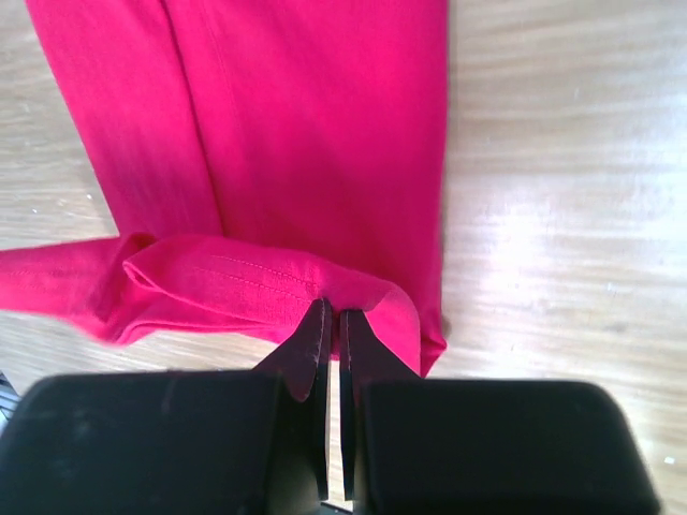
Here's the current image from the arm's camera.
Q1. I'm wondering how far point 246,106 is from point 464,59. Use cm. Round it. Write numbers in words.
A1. Eleven centimetres.

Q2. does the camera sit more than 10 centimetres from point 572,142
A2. Yes.

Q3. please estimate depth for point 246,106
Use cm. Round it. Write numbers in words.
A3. Twenty-two centimetres.

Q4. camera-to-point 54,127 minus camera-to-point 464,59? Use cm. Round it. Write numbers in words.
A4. Twelve centimetres.

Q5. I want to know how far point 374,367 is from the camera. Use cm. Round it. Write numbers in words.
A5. Eight centimetres.

